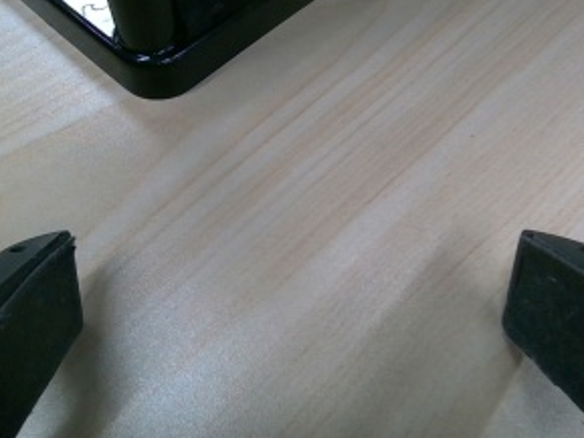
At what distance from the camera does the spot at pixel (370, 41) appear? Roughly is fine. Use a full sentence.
The spot at pixel (370, 41) sits 14 cm from the camera.
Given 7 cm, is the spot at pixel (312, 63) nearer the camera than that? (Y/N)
N
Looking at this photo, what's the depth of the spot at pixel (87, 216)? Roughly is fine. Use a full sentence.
In this image, the depth of the spot at pixel (87, 216) is roughly 10 cm.
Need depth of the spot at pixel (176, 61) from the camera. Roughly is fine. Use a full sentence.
The spot at pixel (176, 61) appears at a camera distance of 11 cm.
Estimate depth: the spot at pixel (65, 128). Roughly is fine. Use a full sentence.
The spot at pixel (65, 128) has a depth from the camera of 11 cm.
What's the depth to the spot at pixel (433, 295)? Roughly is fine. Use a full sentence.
The spot at pixel (433, 295) appears at a camera distance of 10 cm.
